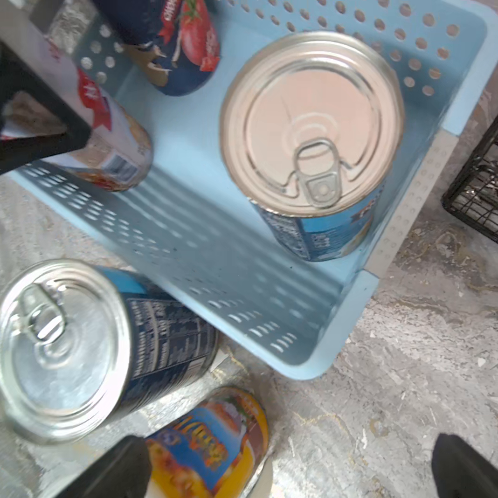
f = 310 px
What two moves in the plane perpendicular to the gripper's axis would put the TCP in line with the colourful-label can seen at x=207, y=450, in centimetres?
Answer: left 4.7 centimeters, then down 6.1 centimeters
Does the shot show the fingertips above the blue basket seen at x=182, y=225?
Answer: no
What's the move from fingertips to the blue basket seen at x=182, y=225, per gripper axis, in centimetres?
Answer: left 10.0 centimeters, then up 0.1 centimeters, then forward 19.9 centimeters
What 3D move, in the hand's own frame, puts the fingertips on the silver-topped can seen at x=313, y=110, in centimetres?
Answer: right 0.7 centimeters, then up 8.6 centimeters, then forward 10.3 centimeters
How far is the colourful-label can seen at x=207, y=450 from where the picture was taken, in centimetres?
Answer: 16.2 centimeters
